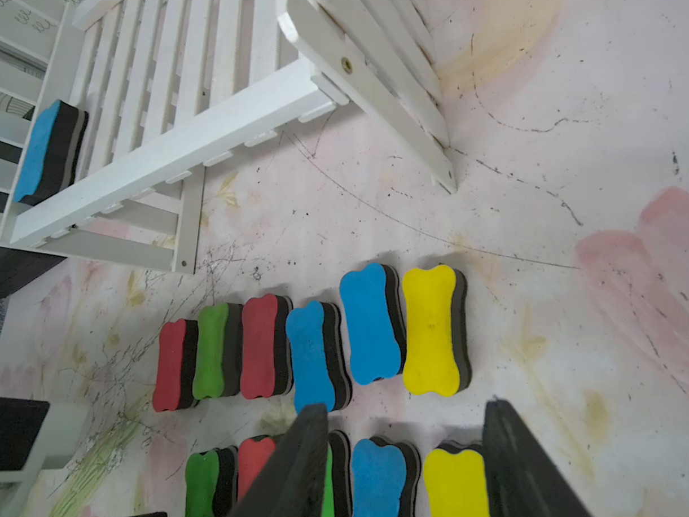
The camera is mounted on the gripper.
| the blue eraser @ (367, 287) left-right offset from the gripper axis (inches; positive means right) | -1 |
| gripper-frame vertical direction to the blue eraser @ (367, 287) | down |
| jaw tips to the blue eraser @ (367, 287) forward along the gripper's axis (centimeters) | 15 |
